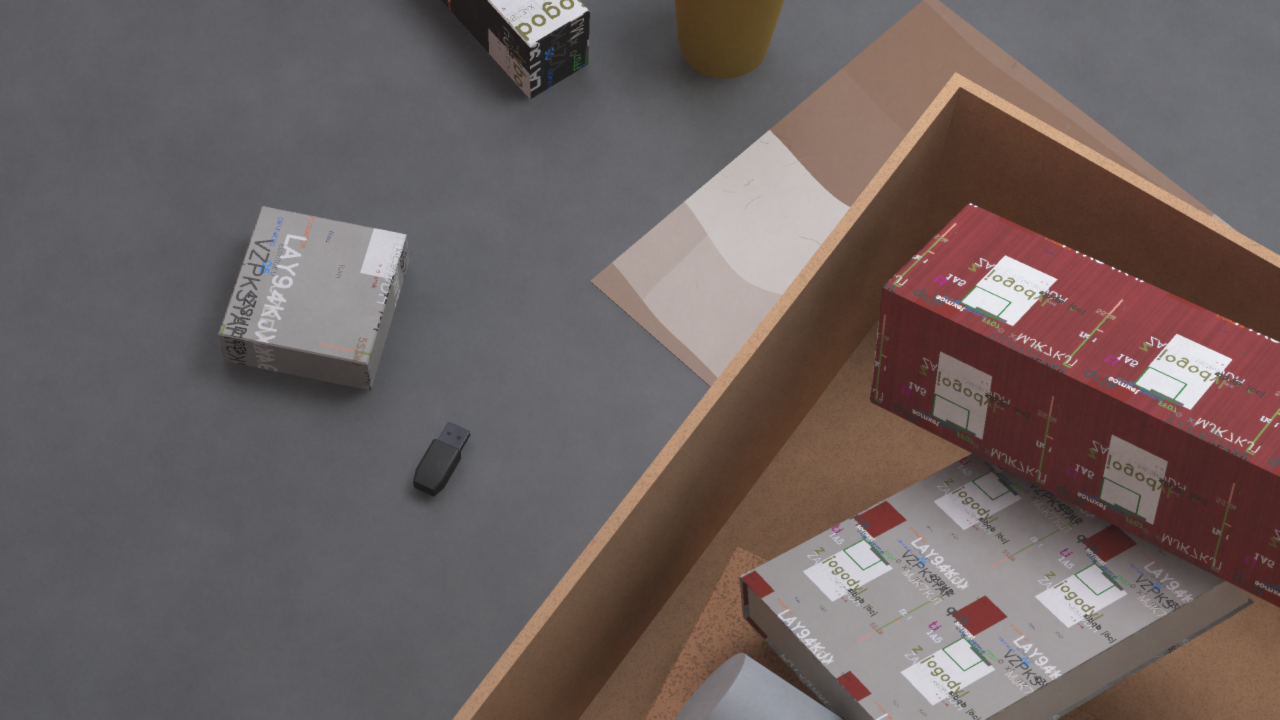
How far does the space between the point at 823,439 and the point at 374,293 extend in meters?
0.229

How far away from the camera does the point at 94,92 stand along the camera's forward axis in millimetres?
1230

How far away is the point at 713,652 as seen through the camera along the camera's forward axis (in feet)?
3.317

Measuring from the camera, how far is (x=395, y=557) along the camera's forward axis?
111.0 cm

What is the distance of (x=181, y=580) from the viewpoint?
110.0 cm

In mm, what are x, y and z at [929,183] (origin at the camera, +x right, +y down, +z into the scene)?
(135, -83, 1103)

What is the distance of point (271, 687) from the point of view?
107.6 centimetres

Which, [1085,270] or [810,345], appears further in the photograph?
[810,345]

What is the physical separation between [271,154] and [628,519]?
0.372 meters

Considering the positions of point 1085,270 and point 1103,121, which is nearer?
point 1085,270

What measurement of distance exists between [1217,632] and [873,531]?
0.211 m

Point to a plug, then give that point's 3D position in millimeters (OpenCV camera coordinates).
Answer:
(440, 460), at (-95, 48, 1124)

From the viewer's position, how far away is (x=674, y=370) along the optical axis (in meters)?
1.164

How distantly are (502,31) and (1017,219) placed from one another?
0.965 ft

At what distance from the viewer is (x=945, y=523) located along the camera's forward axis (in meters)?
0.994

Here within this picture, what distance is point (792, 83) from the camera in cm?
125.0

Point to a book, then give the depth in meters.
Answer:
[976, 603], 0.959 meters

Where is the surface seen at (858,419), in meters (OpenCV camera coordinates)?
(0.107, 0.029, 1.150)

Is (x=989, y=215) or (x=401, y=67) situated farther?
(x=401, y=67)
